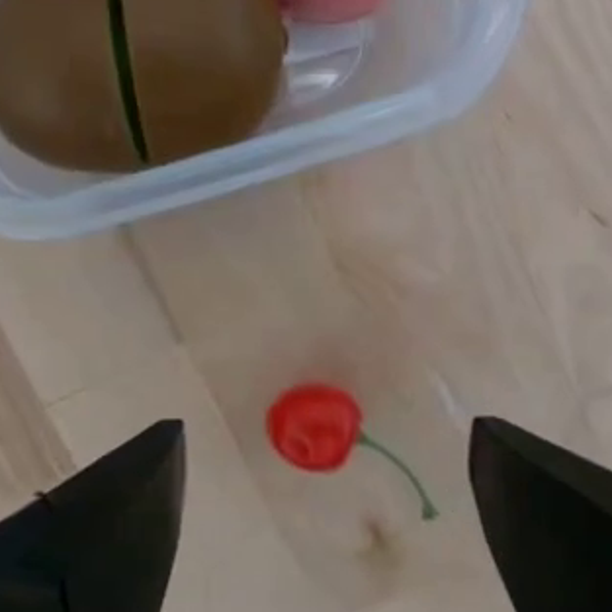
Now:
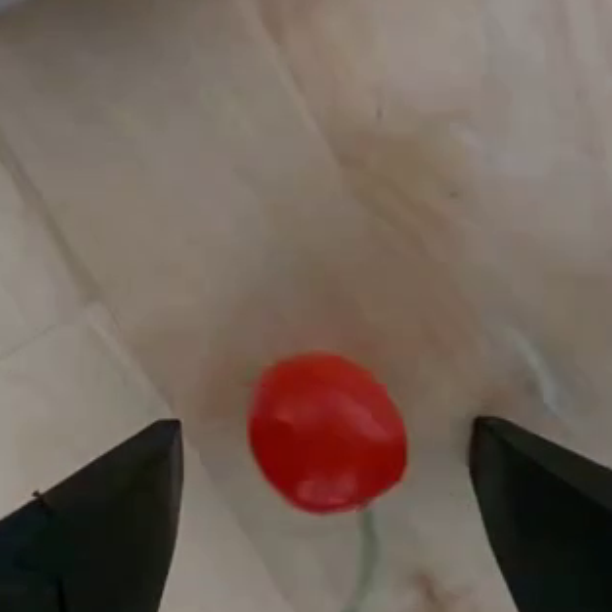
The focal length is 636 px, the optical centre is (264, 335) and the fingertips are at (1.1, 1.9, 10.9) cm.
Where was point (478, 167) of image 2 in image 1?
[413, 277]
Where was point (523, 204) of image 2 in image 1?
[438, 299]
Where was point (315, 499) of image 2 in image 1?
[309, 462]
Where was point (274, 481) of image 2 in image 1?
[283, 452]
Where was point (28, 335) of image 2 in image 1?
[137, 364]
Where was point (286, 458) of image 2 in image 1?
[292, 438]
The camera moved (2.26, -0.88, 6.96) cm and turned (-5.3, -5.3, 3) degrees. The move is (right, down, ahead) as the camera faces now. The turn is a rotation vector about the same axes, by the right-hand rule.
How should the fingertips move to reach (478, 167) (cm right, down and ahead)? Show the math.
Match in image 1: (413, 277)
Lens distortion: small
Corrected for the turn = (413, 277) rotated by (5.3, 5.3, -3) degrees = (474, 205)
Disparity in y = 205 − 167 = 38 px
Pixels from centre = 205 − 335 = -130 px
Depth = (focal length × move down − pixels from centre × move ahead) ÷ disparity = (636 × (-0.88) − (-130) × 6.96) ÷ 38 = (-559.68 − (-904.8)) ÷ 38 = 345.12 ÷ 38 = 9.1 cm
Right of the camera = (x − centre x) × depth ÷ focal length = (478 − 264) × 9.1 ÷ 636 = 3.1 cm
Down from the camera = (y − centre y) × depth ÷ focal length = (167 − 335) × 9.1 ÷ 636 = -2.4 cm
Offset = (right, down, depth) − fingertips = (3.1, -2.4, 9.1) − (1.1, 1.9, 10.9) = (2.0, -4.3, -1.8) cm
Is that point where the fingertips would close? no
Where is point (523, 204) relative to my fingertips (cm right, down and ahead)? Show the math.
Match in image 1: (438, 299)
Lens distortion: small, but the point shifts too little to triangulate reliably
Depth ≈ 9.7 cm
Right of the camera = (x − centre x) × depth ÷ focal length = (523 − 264) × 9.7 ÷ 636 = 4.0 cm
Down from the camera = (y − centre y) × depth ÷ focal length = (204 − 335) × 9.7 ÷ 636 = -2.0 cm
Offset = (right, down, depth) − fingertips = (4.0, -2.0, 9.7) − (1.1, 1.9, 10.9) = (2.9, -3.9, -1.2) cm
Is that point where the fingertips would close? no
